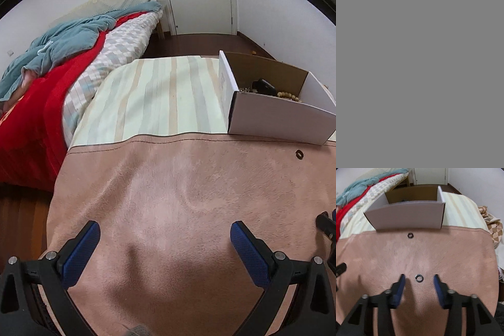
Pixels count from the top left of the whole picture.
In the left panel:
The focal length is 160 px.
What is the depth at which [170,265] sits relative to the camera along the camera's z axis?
0.438ft

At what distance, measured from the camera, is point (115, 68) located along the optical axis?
354mm

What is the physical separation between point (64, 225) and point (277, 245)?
0.816ft

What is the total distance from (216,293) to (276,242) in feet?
0.267

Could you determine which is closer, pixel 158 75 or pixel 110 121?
pixel 110 121

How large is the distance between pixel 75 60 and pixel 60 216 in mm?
448

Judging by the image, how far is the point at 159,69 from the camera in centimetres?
28.9

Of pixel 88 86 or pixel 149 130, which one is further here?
pixel 88 86

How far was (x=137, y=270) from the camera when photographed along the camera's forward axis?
0.439ft

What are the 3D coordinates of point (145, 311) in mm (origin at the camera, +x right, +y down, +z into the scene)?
(-22, 145, 111)

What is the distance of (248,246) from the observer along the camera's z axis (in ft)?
0.257

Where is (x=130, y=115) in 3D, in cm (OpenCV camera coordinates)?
(-5.8, -8.2, 23.2)

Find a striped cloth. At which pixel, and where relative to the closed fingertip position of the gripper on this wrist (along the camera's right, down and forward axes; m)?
(158, 98), offset (-0.012, -0.155, 0.113)

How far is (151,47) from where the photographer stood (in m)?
1.422

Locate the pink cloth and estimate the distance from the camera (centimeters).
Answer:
(189, 206), 15.9 centimeters

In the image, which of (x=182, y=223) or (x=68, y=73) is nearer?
(x=182, y=223)

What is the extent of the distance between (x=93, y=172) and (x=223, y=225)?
16.9 centimetres

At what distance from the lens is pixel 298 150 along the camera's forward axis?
0.168m

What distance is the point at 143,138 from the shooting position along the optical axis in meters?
0.207

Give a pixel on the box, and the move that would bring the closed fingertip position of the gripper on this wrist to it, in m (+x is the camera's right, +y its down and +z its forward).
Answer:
(282,117), offset (0.138, -0.102, 0.016)
